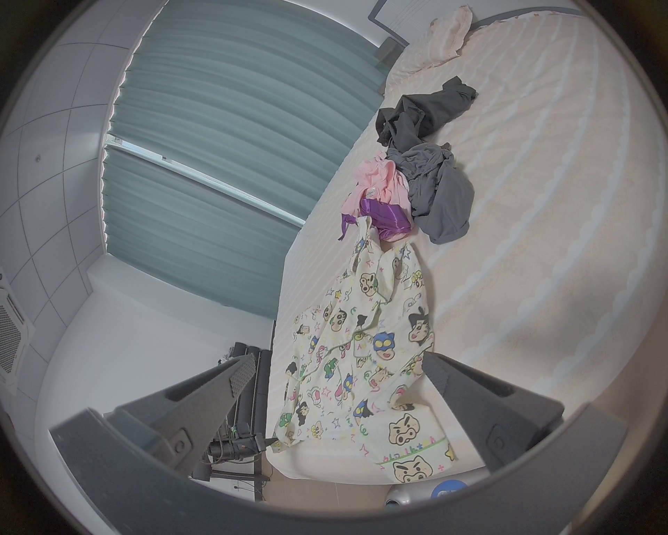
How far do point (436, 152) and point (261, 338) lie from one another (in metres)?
2.646

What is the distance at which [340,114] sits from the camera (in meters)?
1.226

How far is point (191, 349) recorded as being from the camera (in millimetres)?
1788

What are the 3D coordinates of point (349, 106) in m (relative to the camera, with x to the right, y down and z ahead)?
(0.140, -1.349, 1.191)

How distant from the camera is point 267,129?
1217 millimetres

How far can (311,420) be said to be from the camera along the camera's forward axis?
0.339m

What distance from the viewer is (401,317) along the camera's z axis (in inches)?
9.87

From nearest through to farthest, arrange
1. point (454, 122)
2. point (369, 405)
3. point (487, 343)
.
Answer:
point (487, 343)
point (369, 405)
point (454, 122)

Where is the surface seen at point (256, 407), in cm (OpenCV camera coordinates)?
(-85.9, 156.7, 162.2)

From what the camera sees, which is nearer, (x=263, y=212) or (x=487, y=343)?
(x=487, y=343)

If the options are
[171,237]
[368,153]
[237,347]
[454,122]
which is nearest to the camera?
[454,122]

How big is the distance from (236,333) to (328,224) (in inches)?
82.74

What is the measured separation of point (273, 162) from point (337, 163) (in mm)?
566

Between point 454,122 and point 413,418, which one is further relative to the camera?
point 454,122

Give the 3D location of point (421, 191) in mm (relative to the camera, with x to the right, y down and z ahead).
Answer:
(153, -133, 279)

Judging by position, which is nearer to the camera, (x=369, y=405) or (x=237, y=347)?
(x=369, y=405)

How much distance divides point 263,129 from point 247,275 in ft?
5.144

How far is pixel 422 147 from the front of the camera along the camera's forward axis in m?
0.305

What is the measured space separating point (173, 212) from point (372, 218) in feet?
6.853

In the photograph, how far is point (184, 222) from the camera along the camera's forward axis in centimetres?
152.9

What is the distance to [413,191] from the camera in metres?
0.294

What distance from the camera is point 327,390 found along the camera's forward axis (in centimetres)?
34.7

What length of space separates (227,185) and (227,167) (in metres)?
0.158
